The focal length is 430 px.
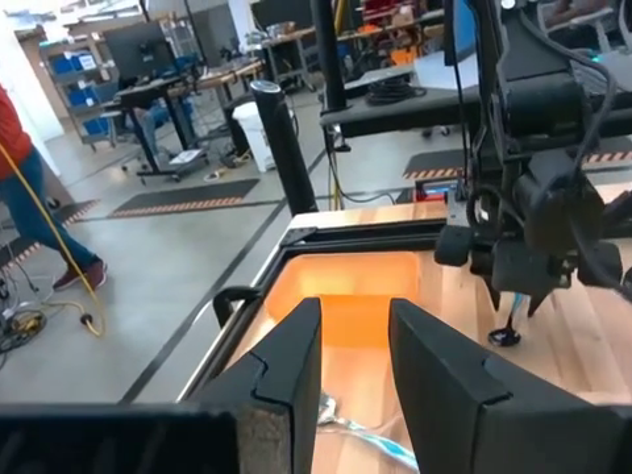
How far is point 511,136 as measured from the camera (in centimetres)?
39.3

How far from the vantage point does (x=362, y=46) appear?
538.4 cm

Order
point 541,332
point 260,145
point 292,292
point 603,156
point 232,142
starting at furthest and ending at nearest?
point 232,142
point 260,145
point 603,156
point 292,292
point 541,332

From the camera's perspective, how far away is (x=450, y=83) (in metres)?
0.988

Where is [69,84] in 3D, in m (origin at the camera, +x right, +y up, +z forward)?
(-2.977, 1.833, 5.128)

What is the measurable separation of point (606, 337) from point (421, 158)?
9.893 ft

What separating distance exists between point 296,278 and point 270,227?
92.28 inches

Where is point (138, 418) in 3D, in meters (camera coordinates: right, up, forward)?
(-0.014, -0.015, 0.034)

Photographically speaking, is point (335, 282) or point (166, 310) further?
point (166, 310)

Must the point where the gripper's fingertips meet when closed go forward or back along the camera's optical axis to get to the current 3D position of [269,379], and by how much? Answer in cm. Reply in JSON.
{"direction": "back", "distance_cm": 4.5}

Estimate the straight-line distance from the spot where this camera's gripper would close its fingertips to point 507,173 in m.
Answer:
0.353

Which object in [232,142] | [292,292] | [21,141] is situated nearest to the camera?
[292,292]

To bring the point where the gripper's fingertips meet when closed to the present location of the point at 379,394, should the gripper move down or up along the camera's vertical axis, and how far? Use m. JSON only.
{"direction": "down", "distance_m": 0.152}

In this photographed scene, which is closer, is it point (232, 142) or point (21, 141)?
point (21, 141)

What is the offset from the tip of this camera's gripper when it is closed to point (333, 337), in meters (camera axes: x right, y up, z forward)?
(0.012, -0.109, 0.437)

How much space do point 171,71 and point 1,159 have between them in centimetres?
243.1

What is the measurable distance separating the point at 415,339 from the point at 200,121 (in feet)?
17.524

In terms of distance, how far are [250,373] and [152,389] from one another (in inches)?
78.73

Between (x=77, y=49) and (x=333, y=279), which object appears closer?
(x=333, y=279)

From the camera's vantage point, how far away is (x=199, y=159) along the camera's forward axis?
184.86 inches

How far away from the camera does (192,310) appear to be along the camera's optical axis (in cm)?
229.7

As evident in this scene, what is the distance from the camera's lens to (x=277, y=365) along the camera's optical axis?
6.9 cm

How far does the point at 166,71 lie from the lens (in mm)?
4193

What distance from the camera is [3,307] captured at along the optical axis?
9.077 feet

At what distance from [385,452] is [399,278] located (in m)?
0.245

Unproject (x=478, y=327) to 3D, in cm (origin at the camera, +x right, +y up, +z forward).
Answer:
(19.8, -11.0, 51.6)

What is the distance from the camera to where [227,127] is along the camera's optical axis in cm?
471.5
